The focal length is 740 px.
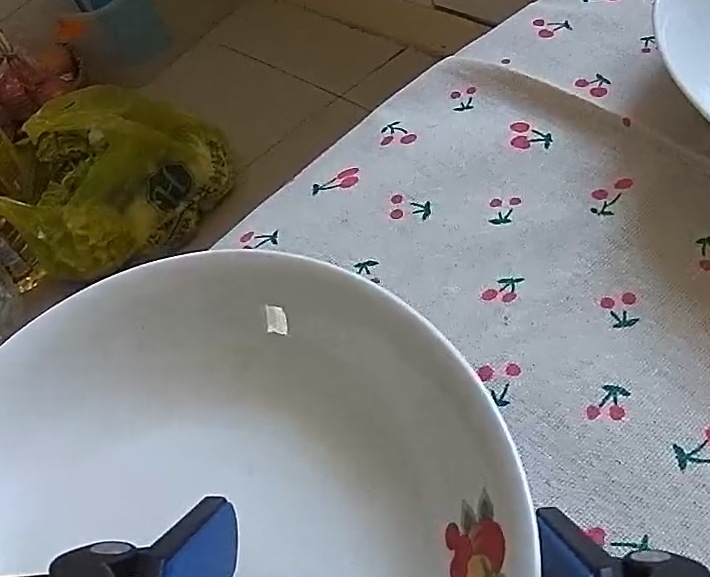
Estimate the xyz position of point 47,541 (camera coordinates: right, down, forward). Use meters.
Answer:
(-0.080, 0.063, 0.172)

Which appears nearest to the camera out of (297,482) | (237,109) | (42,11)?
(297,482)

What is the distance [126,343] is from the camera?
18.7 cm

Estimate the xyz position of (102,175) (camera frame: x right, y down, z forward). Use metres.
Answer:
(-0.371, -0.170, 1.046)

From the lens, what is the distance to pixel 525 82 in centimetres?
26.4

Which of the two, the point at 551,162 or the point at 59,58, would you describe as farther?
the point at 59,58

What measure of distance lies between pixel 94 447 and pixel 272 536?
0.06m

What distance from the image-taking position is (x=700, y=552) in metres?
0.15

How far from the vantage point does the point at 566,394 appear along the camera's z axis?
0.18 meters

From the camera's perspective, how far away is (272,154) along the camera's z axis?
1.21 metres

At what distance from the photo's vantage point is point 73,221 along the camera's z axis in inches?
41.30

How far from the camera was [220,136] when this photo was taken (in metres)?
1.17

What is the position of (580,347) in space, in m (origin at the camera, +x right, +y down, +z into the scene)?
(0.060, 0.015, 0.191)

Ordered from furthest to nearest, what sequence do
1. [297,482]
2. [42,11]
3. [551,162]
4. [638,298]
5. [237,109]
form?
[42,11] > [237,109] > [551,162] > [638,298] > [297,482]

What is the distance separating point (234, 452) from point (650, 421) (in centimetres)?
10.2

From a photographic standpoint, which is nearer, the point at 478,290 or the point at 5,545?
the point at 5,545

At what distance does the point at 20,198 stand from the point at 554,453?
1127mm

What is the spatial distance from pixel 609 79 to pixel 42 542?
0.24 metres

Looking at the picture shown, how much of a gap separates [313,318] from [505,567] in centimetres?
7.5

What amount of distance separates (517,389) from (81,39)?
1.48m

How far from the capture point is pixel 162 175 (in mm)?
1058

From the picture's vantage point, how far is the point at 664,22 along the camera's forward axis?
219 millimetres

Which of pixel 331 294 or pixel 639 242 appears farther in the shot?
pixel 639 242
